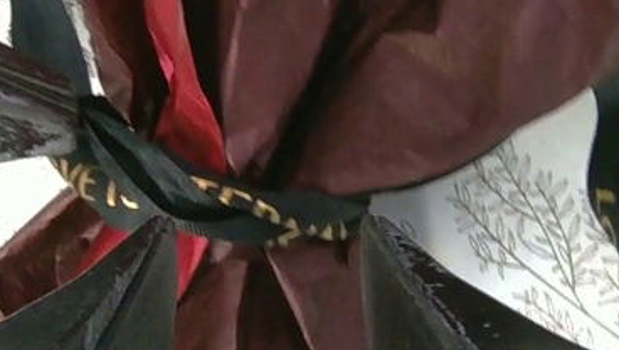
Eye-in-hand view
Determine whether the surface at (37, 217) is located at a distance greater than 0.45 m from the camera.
no
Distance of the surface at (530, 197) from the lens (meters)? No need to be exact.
0.22 m
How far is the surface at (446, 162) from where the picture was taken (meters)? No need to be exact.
0.17 m
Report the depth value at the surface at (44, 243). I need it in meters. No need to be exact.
0.21 m
